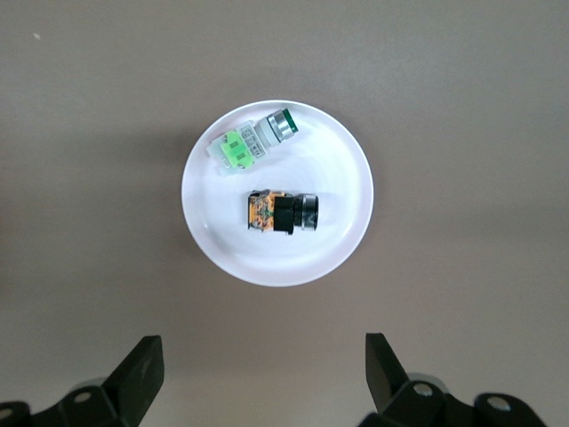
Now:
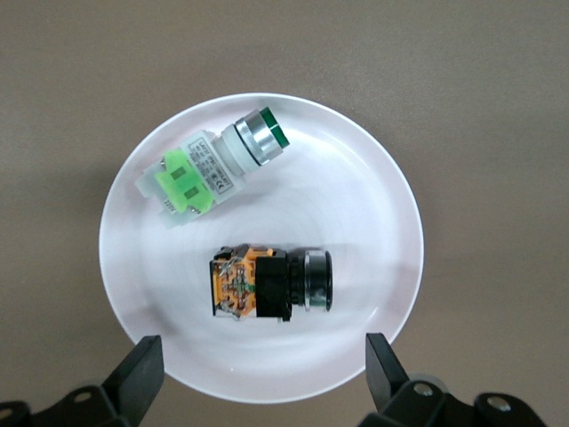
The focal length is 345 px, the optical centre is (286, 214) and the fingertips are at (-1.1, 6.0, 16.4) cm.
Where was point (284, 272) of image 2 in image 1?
[291, 206]
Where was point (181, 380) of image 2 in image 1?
[227, 268]
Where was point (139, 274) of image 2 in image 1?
[202, 203]
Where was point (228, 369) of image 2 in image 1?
[253, 264]
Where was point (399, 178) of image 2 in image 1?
[361, 155]
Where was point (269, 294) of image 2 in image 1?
[281, 217]
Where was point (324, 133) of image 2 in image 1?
[320, 125]
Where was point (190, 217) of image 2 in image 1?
[238, 170]
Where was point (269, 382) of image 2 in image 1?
[278, 272]
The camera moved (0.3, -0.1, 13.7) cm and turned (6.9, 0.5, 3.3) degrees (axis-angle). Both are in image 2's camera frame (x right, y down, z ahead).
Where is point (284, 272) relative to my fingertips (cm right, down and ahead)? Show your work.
Same point in image 1: (291, 206)
Lens distortion: small
Without the rotation = (291, 206) rotated by (-6.9, -0.5, -3.3) degrees = (289, 247)
Parallax in y = 247 - 272 = -25 px
Pixels from centre = 247 - 214 = 33 px
Depth = (focal length * move down - pixels from centre * move ahead) / parallax = (345 * (-0.1) - 33 * 13.7) / (-25) = (-34.5 - 452.1) / (-25) = -486.6 / (-25) = 19.5 cm
Right of the camera = (x - centre x) * depth / focal length = (284 - 286) * 19.5 / 345 = -0.1 cm
Down from the camera = (y - centre y) * depth / focal length = (272 - 214) * 19.5 / 345 = 3.3 cm
Offset = (right, down, depth) - fingertips = (-0.1, 3.3, 19.5) - (-1.1, 6.0, 16.4) = (1.0, -2.7, 3.1) cm
Between the fingers? no
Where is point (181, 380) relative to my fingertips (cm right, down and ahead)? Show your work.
Same point in image 1: (227, 268)
Lens distortion: small
Without the rotation = (227, 268) rotated by (-6.9, -0.5, -3.3) degrees = (227, 315)
Parallax in y = 315 - 380 = -65 px
Pixels from centre = 315 - 214 = 101 px
Depth = (focal length * move down - pixels from centre * move ahead) / parallax = (345 * (-0.1) - 101 * 13.7) / (-65) = (-34.5 - 1383.7) / (-65) = -1418.2 / (-65) = 21.8 cm
Right of the camera = (x - centre x) * depth / focal length = (181 - 286) * 21.8 / 345 = -6.6 cm
Down from the camera = (y - centre y) * depth / focal length = (380 - 214) * 21.8 / 345 = 10.5 cm
Offset = (right, down, depth) - fingertips = (-6.6, 10.5, 21.8) - (-1.1, 6.0, 16.4) = (-5.5, 4.5, 5.4) cm
Between the fingers? no
